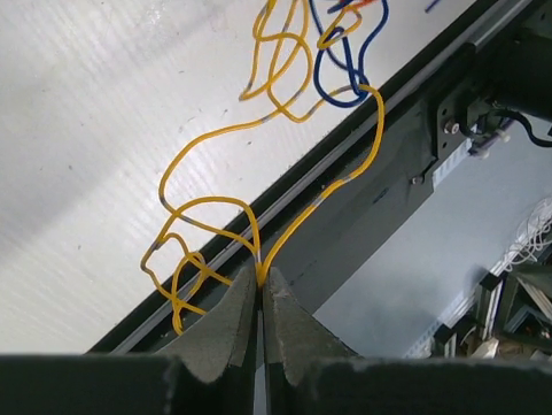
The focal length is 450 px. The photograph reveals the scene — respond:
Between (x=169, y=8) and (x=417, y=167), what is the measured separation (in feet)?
0.912

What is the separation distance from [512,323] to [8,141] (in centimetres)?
531.9

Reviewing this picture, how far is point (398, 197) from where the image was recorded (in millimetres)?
413

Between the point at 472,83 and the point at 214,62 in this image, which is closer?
the point at 214,62

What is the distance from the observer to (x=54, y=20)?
16.7 centimetres

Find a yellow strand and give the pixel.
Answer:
(166, 176)

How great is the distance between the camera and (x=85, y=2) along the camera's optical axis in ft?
0.561

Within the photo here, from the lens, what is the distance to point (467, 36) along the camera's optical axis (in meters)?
0.367

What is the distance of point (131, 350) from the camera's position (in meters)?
0.285

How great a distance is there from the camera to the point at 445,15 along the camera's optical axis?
0.331 m

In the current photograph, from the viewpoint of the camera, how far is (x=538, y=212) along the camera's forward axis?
0.795m

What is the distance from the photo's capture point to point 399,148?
1.227 feet

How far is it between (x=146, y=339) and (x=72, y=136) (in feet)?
0.501

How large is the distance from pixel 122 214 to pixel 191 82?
75mm

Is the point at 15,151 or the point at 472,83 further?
the point at 472,83

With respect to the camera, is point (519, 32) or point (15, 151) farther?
point (519, 32)

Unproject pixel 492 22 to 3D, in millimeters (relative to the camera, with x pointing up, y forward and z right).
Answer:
(153, 380, 180)

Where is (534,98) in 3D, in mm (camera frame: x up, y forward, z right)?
(90, 378, 214)

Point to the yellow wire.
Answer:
(235,129)
